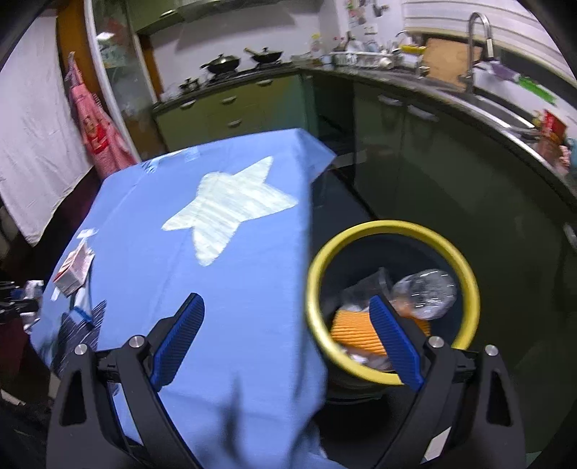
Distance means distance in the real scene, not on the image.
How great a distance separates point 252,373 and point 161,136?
2107mm

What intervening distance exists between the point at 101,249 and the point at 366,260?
0.485 metres

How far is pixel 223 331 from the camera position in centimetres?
19.4

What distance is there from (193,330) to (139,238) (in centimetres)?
30.7

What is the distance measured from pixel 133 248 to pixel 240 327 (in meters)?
0.241

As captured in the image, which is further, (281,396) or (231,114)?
(231,114)

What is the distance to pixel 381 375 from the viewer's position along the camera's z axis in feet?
0.587

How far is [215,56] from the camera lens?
5.241ft

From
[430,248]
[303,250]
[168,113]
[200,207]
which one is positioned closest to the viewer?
[303,250]

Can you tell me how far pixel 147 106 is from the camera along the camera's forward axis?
1.366 m

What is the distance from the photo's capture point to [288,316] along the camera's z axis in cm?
19.7

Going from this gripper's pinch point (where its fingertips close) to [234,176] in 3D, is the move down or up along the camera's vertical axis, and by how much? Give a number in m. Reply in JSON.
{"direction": "up", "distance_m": 0.147}

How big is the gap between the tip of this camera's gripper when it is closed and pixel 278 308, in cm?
8.1

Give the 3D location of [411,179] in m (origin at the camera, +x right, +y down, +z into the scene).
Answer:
(0.512, -0.241, 0.785)

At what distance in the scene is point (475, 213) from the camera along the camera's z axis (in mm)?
502

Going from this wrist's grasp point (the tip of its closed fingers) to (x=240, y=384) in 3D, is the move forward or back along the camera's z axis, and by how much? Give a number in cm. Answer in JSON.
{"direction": "forward", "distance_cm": 2.7}

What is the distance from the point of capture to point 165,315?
0.212m

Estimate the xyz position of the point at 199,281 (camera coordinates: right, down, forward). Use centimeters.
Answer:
(-10.0, 5.0, 24.0)

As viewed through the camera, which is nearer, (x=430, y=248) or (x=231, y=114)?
(x=430, y=248)

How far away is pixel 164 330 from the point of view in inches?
2.97

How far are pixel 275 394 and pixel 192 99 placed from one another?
1.984 metres

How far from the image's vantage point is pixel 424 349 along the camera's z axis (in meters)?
0.065

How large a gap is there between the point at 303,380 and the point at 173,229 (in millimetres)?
277

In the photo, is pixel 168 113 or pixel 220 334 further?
pixel 168 113

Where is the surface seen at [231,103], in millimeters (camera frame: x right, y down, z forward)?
(-460, -1128, 1580)

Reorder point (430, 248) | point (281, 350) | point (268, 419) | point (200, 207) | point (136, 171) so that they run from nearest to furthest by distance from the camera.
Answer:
point (268, 419) < point (281, 350) < point (430, 248) < point (200, 207) < point (136, 171)

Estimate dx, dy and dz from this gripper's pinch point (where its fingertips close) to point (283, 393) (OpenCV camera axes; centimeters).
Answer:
(-0.4, 8.9, 1.9)
